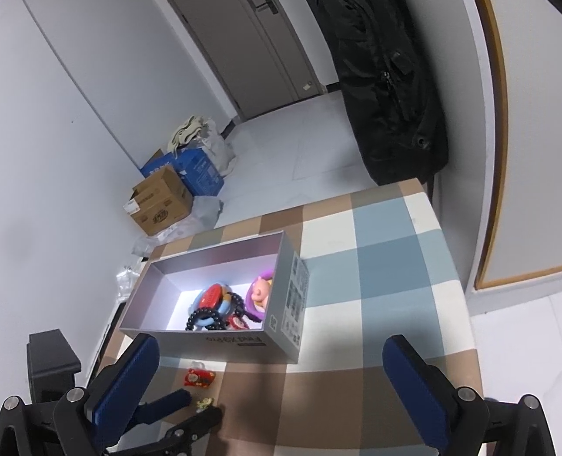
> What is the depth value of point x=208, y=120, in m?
About 1.549 meters from the camera.
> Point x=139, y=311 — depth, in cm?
I'd estimate 26.4 centimeters.
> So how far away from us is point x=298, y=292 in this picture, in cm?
About 23.3 centimeters.
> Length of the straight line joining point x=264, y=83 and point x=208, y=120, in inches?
Around 41.0 inches, point to point.
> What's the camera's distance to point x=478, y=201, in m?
It's roughly 0.325 meters from the lens.
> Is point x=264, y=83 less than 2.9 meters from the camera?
yes
